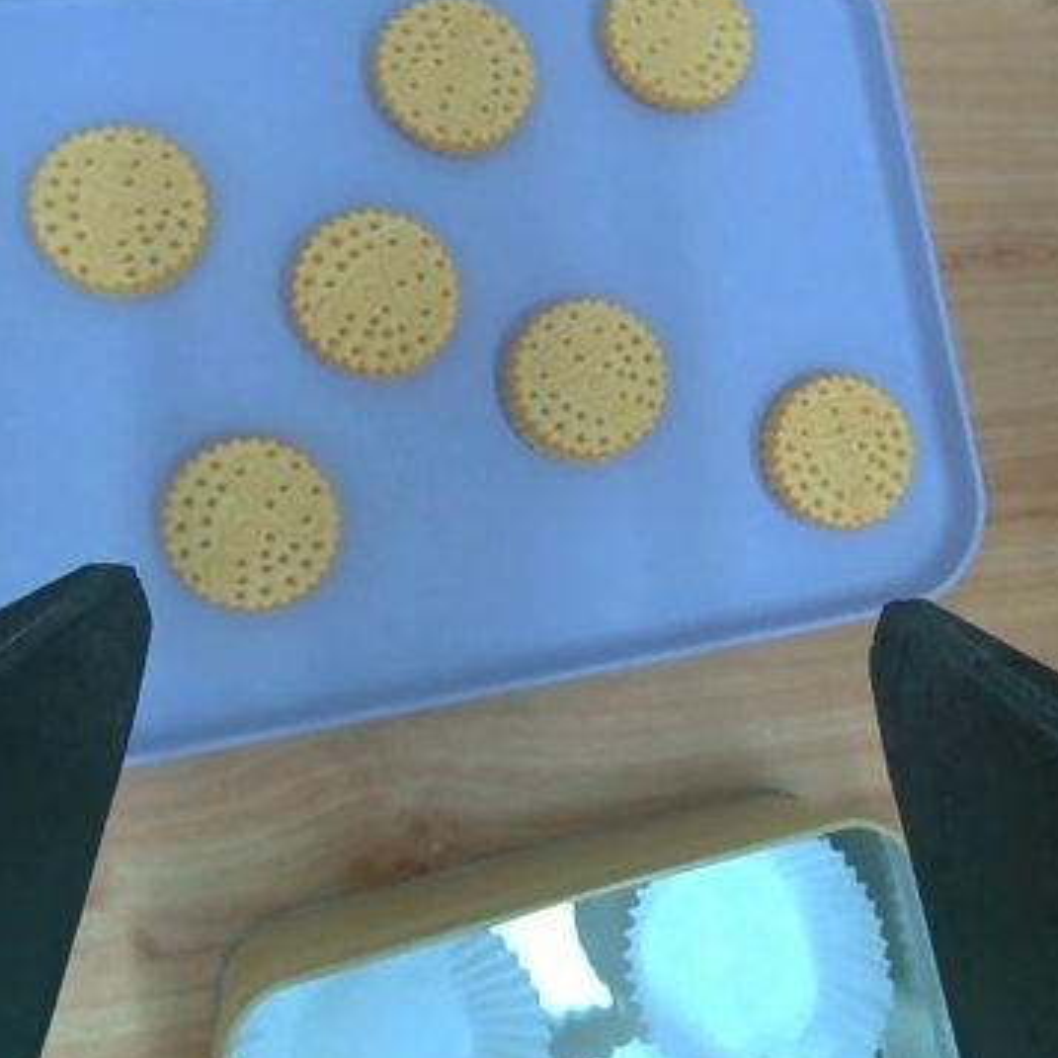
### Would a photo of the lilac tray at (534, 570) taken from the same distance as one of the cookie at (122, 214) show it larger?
yes

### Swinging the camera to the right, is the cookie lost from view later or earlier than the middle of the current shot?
earlier

